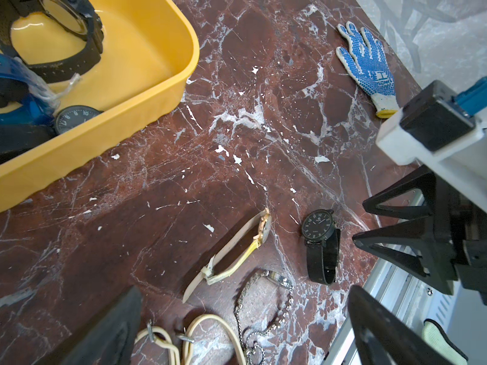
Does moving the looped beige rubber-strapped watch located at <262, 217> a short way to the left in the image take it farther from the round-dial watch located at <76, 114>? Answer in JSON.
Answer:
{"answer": "no"}
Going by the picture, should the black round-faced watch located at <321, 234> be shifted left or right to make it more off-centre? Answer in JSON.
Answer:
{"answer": "right"}
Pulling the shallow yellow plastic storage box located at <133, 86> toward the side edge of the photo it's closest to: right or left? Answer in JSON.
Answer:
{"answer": "left"}
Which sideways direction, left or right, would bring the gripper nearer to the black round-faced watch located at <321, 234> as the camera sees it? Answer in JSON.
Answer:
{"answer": "right"}
